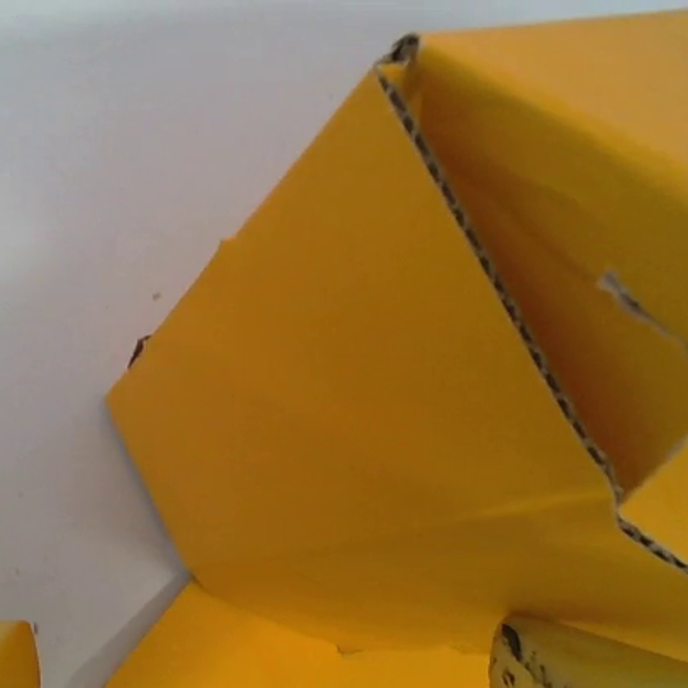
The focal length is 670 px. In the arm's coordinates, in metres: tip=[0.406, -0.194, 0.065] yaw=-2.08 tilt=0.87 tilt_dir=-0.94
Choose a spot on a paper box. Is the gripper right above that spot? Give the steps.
Paper box: pixel (417, 419)
Where the gripper would land: (163, 642)
Gap right in the picture: about 0.003 m
Gap up in the picture: about 0.026 m
Picture right, in the arm's axes = (cos(yaw), sin(yaw)) = (cos(-2.08), sin(-2.08)) = (-0.487, -0.873)
Picture up, in the arm's axes = (-sin(yaw), cos(yaw)) = (0.873, -0.487)
Move = gap right * picture right + gap up * picture up = 0.003 * (-0.487, -0.873) + 0.026 * (0.873, -0.487) = (0.021, -0.015) m
Goal = tip + move = (0.406, -0.194) + (0.021, -0.015) = (0.427, -0.209) m
Length of the move = sqrt(0.021^2 + (-0.015)^2) = 0.026 m
Lined up (within 0.02 m)? 0.026 >= 0.02, so no
